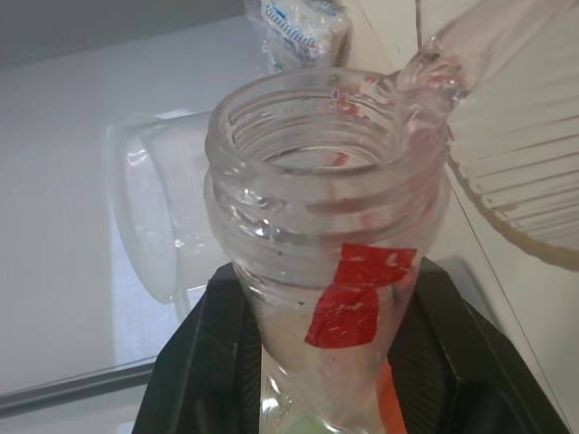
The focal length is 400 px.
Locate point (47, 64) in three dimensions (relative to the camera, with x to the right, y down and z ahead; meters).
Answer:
(-0.496, -0.312, 0.813)

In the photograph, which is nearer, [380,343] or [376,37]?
[380,343]

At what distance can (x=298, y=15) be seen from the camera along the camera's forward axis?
44.8cm

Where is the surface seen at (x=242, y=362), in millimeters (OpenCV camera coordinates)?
(-7, 22, 62)

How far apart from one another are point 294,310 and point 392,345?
0.03 meters

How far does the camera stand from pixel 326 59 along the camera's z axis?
1.581 ft

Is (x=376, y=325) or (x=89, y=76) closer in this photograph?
(x=376, y=325)

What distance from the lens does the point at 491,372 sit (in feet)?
0.20

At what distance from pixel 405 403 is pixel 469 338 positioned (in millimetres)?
20

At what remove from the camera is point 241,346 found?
0.202 feet

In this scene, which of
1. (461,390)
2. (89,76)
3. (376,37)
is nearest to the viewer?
(461,390)

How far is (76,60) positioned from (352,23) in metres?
0.65

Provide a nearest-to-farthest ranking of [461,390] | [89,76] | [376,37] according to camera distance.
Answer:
[461,390] < [376,37] < [89,76]

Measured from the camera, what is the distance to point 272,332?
0.230 ft

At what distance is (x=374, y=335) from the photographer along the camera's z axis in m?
0.07

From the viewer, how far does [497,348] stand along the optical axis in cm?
6.3

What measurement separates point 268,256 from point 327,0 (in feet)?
1.59

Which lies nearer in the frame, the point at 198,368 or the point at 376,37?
the point at 198,368

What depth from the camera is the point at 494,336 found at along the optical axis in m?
0.07

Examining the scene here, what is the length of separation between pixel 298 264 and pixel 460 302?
0.03 m

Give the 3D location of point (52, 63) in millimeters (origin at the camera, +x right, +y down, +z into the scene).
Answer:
(-486, -315, 815)

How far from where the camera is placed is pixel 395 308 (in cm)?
6.7
